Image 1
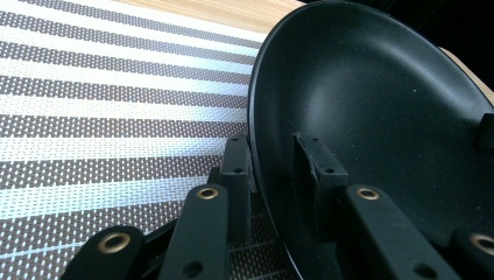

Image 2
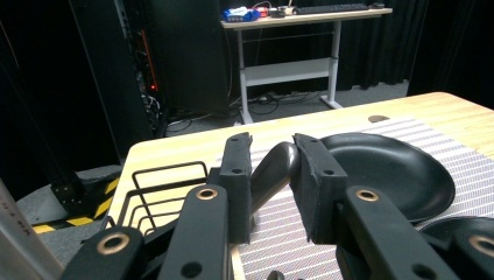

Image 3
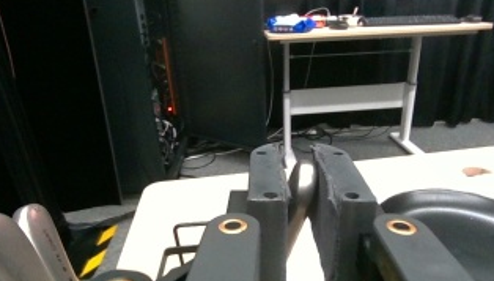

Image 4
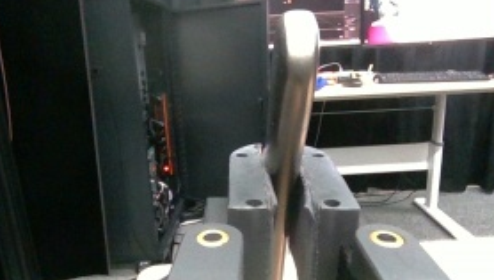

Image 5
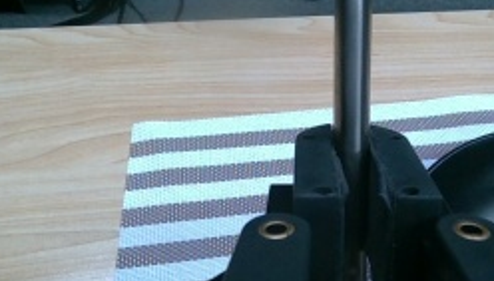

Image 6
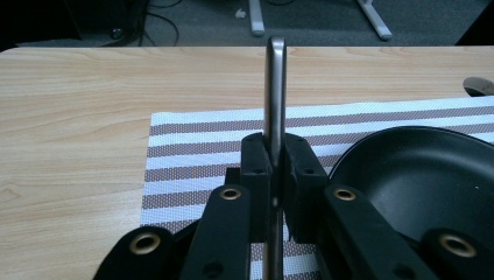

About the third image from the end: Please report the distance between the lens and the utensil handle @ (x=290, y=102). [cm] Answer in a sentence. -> The estimated depth of the utensil handle @ (x=290, y=102) from the camera is 8.5 centimeters.
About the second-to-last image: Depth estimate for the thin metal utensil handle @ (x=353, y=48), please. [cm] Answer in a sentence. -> The camera is separated from the thin metal utensil handle @ (x=353, y=48) by 8.9 centimeters.
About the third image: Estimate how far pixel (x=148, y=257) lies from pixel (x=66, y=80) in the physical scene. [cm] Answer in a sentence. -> Measured point to point, pixel (x=66, y=80) and pixel (x=148, y=257) are 98.3 centimeters apart.
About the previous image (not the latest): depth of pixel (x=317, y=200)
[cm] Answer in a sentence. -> In camera coordinates, pixel (x=317, y=200) has a depth of 7.7 centimeters.
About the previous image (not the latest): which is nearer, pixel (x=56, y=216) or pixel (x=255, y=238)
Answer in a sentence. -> Comparing pixel (x=56, y=216) and pixel (x=255, y=238), the smaller distance from the camera belongs to pixel (x=255, y=238).
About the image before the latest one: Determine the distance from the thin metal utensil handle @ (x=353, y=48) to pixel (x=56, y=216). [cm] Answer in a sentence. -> A string stretched from the thin metal utensil handle @ (x=353, y=48) to pixel (x=56, y=216) would measure 20.6 centimeters.
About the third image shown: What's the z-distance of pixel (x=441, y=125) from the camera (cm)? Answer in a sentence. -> In camera coordinates, pixel (x=441, y=125) has a depth of 229.8 centimeters.
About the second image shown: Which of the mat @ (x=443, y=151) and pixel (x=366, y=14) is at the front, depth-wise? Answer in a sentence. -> Of pixel (x=366, y=14) and the mat @ (x=443, y=151), the one nearer the lens is the mat @ (x=443, y=151).
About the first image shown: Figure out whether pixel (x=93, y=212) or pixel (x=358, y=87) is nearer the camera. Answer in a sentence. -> Comparing pixel (x=358, y=87) with pixel (x=93, y=212), the nearer to the camera is pixel (x=93, y=212).
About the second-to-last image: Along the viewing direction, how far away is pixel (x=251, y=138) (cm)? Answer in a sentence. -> Measured from the camera, pixel (x=251, y=138) is 26.7 centimeters away.
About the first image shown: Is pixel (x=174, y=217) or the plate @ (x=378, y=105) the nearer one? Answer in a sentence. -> Of the two, pixel (x=174, y=217) and the plate @ (x=378, y=105), the one nearest the camera is pixel (x=174, y=217).
